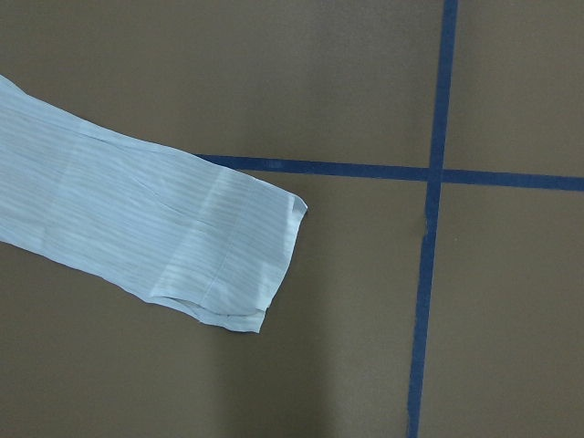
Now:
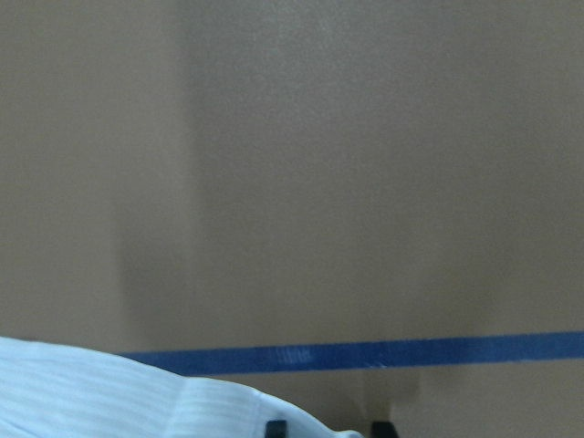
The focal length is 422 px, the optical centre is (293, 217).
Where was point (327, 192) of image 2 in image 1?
[299, 90]
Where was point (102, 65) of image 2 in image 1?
[206, 21]
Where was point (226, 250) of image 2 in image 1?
[250, 112]
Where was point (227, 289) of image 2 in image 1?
[247, 131]
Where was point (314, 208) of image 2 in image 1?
[292, 97]
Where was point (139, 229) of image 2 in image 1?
[211, 98]
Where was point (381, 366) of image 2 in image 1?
[313, 175]
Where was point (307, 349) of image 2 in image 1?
[280, 161]
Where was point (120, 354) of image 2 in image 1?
[194, 156]
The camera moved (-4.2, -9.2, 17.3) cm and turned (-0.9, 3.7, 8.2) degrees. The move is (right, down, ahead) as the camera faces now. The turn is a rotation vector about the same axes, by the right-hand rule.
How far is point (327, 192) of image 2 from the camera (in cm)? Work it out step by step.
Same point in image 1: (299, 90)
Lens distortion: small
With the camera's turn undone = (299, 90) rotated by (0.9, -3.7, -8.2) degrees = (253, 85)
Disparity in y = 85 − 192 = -107 px
Pixels from centre = 85 − 217 = -132 px
Depth = (focal length × move down − pixels from centre × move ahead) ÷ disparity = (422 × (-9.2) − (-132) × 17.3) ÷ (-107) = (-3882.4 − (-2283.6)) ÷ (-107) = -1598.8 ÷ (-107) = 14.9 cm
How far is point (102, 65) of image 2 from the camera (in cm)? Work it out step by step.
Same point in image 1: (206, 21)
Lens distortion: small
With the camera's turn undone = (206, 21) rotated by (0.9, -3.7, -8.2) degrees = (148, 26)
Disparity in x = 148 − 102 = 46 px
Pixels from centre = 148 − 293 = -145 px
Depth = (focal length × move right − pixels from centre × move ahead) ÷ disparity = (422 × (-4.2) − (-145) × 17.3) ÷ 46 = (-1772.4 − (-2508.5)) ÷ 46 = 736.1 ÷ 46 = 16.0 cm
